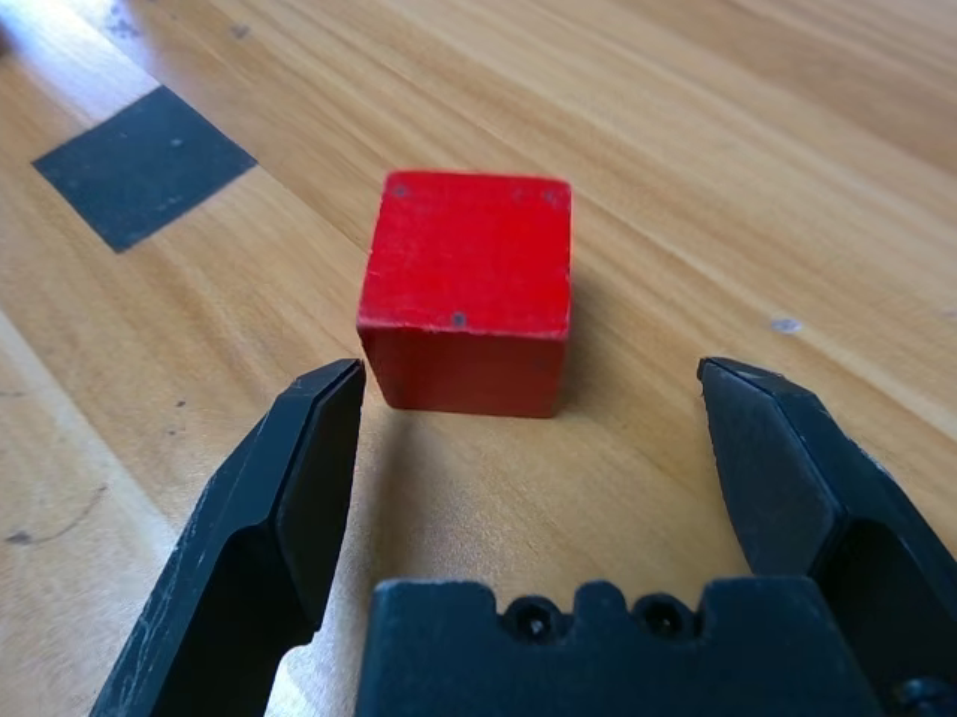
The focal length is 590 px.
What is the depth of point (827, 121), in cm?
18.3
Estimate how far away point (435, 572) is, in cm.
12.1
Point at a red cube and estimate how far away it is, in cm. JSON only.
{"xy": [465, 269], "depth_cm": 11.2}
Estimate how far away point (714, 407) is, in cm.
12.0
